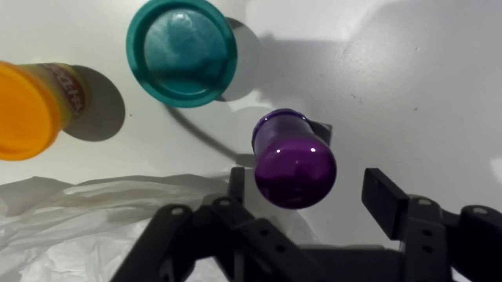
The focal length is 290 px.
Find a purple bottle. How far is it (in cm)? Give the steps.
Pixel: (294, 169)
Opposite edges: (255, 161), (334, 156)
Apparent size = √((334 - 255)² + (161 - 156)²) = 79 px
Actual size ≈ 4.1 cm
Distance = focal length × actual size / apparent size = 290 × 4.1 / 79 = 15.1 cm
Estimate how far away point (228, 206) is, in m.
0.12
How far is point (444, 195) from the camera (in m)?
0.23
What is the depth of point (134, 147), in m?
0.21
